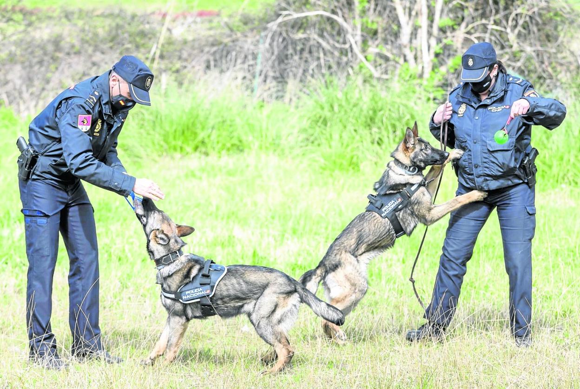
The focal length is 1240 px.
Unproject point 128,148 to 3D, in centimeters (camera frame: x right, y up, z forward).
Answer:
(-311, 89, 2397)

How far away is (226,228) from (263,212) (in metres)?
1.30

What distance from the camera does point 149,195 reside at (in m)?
8.50

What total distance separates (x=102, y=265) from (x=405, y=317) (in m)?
4.19

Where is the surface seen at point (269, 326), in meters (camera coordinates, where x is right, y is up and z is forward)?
(-0.15, -0.95, 8.96)

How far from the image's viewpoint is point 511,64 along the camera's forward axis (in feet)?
83.8

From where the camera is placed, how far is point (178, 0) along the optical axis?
4044 centimetres

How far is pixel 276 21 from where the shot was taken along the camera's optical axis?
87.0ft

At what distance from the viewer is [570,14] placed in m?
25.2

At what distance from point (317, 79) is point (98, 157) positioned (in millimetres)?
17837

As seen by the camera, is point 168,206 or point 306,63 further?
point 306,63

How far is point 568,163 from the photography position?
64.2ft

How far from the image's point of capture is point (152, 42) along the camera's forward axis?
104ft

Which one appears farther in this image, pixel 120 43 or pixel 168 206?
pixel 120 43

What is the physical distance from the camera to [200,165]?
22.2 meters

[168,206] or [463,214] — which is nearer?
[463,214]

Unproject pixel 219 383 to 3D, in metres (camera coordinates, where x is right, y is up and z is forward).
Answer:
(-0.47, -1.26, 8.26)

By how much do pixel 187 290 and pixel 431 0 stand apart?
688 inches

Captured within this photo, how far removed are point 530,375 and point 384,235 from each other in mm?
2861

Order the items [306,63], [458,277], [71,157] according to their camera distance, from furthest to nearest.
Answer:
[306,63]
[458,277]
[71,157]

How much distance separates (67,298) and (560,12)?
620 inches

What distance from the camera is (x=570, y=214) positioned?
53.3 feet

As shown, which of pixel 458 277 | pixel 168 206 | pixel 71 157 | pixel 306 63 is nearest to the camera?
pixel 71 157
